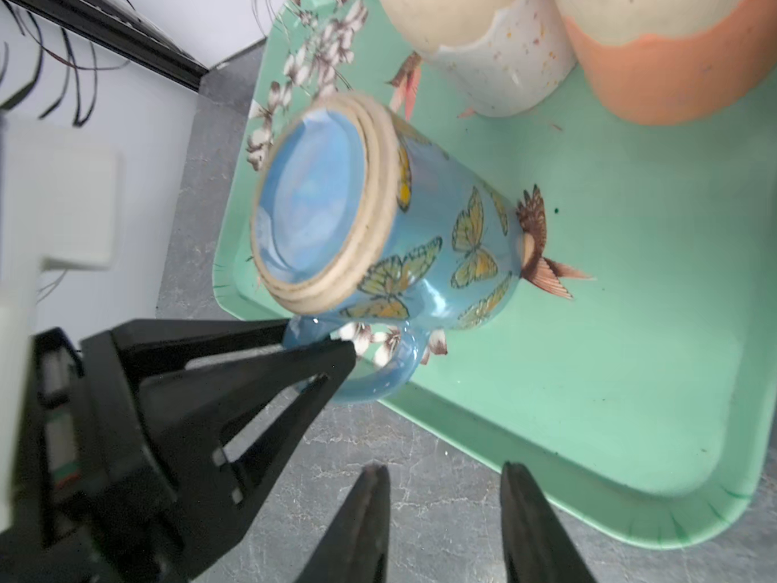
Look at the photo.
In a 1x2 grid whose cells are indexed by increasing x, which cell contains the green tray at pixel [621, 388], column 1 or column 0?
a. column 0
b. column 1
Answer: b.
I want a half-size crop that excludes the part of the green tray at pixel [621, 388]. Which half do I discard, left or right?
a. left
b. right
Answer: b.
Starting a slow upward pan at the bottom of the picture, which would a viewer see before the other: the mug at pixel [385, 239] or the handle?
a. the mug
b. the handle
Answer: b.
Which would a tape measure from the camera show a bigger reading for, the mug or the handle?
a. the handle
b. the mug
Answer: a.
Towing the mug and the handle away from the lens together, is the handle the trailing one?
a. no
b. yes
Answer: a.
